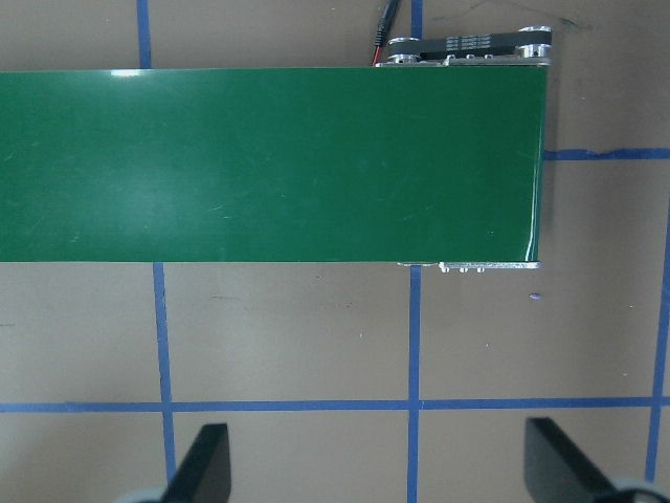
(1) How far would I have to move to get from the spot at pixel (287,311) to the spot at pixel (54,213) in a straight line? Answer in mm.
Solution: About 214 mm
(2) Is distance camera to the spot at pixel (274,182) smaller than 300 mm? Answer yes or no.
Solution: No
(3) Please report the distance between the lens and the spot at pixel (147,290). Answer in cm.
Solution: About 46.5 cm
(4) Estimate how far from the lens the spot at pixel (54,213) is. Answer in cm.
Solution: About 38.7 cm
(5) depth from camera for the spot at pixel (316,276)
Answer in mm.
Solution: About 461 mm
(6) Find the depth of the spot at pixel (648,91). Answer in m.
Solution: About 0.430 m
